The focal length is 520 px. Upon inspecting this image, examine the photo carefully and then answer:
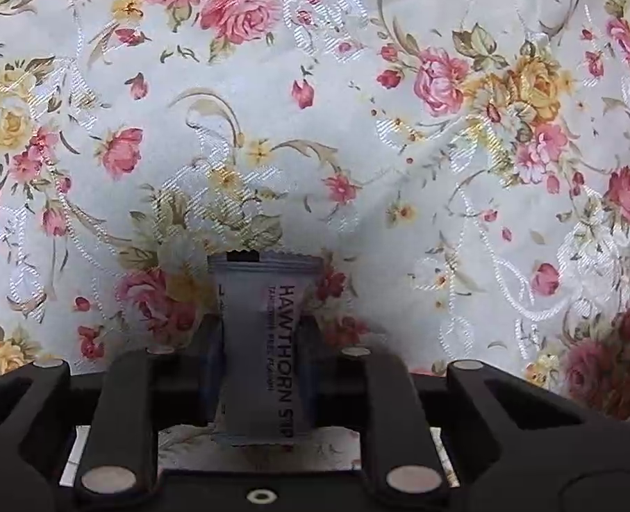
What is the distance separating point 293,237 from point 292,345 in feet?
0.145

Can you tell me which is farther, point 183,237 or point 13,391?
point 183,237

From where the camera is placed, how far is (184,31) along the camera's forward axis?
16.2 cm

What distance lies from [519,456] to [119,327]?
0.439 ft

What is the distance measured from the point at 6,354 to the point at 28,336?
1.1cm

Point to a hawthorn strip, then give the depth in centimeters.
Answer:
[267, 344], 13.9 centimeters

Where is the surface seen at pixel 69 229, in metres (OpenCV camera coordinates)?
(-0.081, -0.008, 0.158)

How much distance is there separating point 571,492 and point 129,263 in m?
0.144

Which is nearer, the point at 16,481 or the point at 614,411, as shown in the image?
the point at 16,481

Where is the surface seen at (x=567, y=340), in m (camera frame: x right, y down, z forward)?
(0.101, 0.035, 0.189)

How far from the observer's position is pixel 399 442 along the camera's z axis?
0.074 metres

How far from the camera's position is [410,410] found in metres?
0.084

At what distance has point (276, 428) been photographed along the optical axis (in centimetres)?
14.2

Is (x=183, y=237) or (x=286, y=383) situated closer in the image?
(x=286, y=383)

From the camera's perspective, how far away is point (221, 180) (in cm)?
16.6

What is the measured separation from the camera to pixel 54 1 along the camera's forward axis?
15.2cm

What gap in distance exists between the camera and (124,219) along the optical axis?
6.34 inches

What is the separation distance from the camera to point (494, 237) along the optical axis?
181mm
